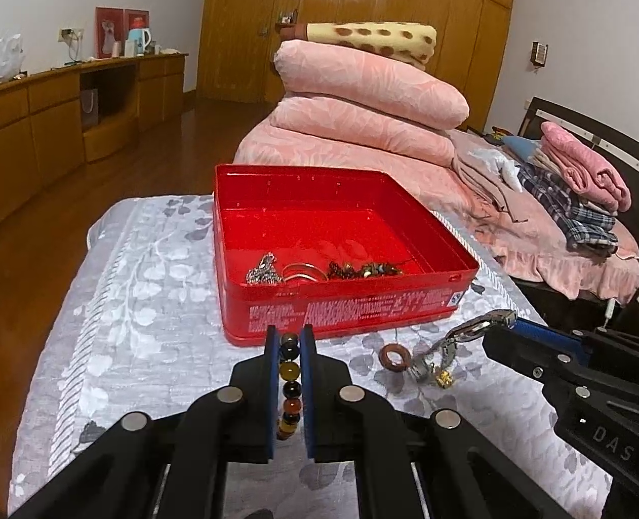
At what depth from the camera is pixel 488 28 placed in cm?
235.2

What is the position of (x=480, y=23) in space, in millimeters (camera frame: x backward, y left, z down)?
(-2332, -1866, -2554)

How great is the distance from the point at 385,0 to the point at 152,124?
8.541 ft

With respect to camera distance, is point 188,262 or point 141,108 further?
point 141,108

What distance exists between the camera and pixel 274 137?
873mm

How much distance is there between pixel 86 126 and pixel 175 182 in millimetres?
717

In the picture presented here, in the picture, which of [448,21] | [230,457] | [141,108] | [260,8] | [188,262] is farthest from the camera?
[260,8]

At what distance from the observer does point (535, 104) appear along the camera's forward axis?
6.692 feet

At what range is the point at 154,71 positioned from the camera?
69.78 inches

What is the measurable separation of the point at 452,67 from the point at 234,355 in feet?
11.910

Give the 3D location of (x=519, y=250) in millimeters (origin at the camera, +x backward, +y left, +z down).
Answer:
(-889, -676, -27)

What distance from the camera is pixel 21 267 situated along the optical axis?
2.515ft

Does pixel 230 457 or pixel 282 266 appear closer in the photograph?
pixel 230 457

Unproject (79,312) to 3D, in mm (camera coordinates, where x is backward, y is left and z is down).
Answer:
(-218, 216, 50)

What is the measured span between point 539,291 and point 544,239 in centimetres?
18.3

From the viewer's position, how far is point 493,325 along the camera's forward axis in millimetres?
143

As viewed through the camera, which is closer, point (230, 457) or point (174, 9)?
point (230, 457)

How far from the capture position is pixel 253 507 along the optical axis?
14.3 cm

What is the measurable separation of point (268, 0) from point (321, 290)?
394.7 centimetres

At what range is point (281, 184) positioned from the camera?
1.343 ft

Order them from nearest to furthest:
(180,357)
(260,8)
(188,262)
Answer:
(180,357), (188,262), (260,8)

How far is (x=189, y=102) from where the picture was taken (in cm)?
305.7

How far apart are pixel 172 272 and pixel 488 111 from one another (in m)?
3.815
